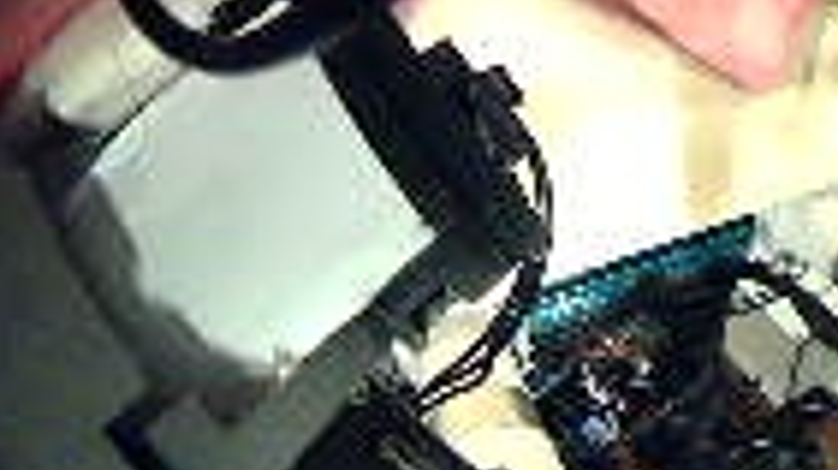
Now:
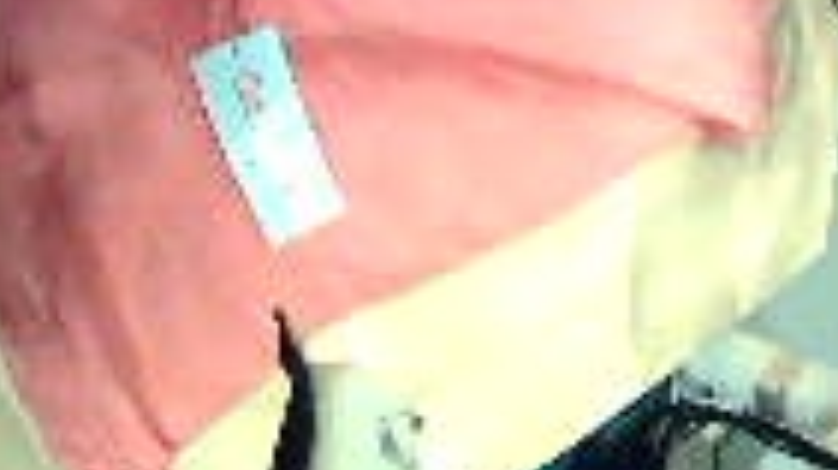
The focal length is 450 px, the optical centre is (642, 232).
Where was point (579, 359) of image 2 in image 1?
[643, 156]
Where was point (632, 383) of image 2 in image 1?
[702, 208]
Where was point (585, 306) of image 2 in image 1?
[655, 96]
